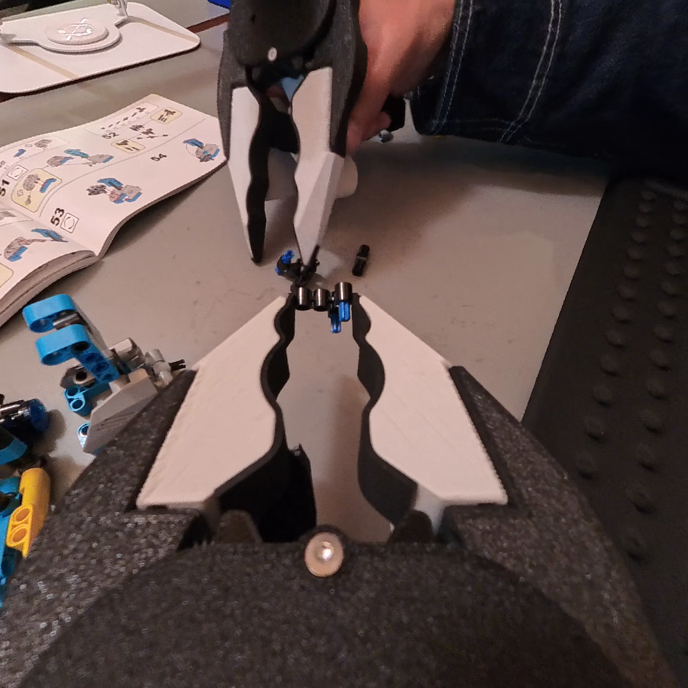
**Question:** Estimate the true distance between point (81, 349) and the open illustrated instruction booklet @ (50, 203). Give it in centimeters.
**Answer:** 18.0

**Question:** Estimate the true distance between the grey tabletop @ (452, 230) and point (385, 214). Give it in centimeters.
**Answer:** 5.4

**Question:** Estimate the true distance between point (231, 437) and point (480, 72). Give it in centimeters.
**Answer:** 28.3

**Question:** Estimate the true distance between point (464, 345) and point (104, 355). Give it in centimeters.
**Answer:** 18.9

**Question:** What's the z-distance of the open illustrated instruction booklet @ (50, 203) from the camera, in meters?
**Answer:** 0.225

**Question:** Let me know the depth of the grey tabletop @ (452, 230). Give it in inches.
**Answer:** 10.7

